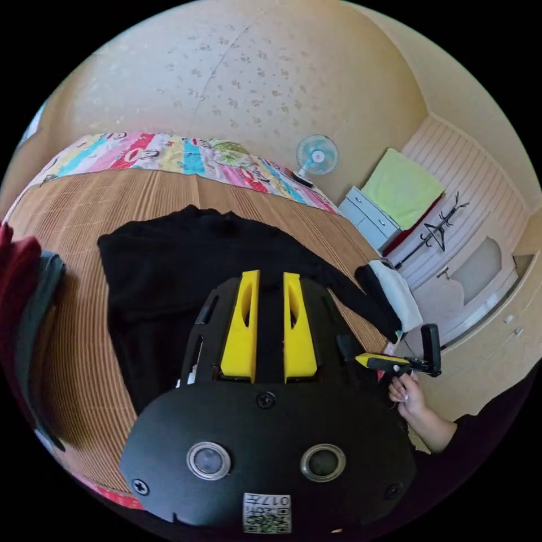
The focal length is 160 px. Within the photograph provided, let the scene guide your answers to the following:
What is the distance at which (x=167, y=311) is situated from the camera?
0.201 metres

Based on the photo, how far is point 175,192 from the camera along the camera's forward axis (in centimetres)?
40.7

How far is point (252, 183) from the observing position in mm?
743

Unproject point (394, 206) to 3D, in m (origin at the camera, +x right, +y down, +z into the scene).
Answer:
(1.640, -0.934, 1.648)

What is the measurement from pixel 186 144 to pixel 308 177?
44.14 inches

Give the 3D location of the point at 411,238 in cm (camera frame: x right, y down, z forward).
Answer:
(196.7, -53.8, 171.7)

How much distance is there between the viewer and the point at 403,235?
5.687 feet

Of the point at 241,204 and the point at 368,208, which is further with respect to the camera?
the point at 368,208

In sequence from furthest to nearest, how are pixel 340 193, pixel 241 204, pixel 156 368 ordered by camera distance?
pixel 340 193, pixel 241 204, pixel 156 368

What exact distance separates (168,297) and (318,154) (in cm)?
149.8

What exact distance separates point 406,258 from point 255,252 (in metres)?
2.403

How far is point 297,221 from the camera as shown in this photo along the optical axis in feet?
2.244

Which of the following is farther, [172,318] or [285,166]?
[285,166]

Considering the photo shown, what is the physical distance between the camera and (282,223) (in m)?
0.598

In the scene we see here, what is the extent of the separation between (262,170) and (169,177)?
2.478 feet

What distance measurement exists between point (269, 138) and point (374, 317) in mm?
1541

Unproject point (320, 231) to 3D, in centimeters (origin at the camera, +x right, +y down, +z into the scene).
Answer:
(23.1, -21.7, 74.0)

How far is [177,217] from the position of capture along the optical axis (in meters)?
0.330

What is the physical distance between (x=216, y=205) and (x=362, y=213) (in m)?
2.088

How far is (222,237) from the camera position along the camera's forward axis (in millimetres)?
366

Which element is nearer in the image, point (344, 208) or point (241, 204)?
point (241, 204)

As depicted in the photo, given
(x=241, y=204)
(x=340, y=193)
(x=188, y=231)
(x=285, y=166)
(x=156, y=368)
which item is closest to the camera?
(x=156, y=368)

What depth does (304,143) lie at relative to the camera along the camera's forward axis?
1056mm
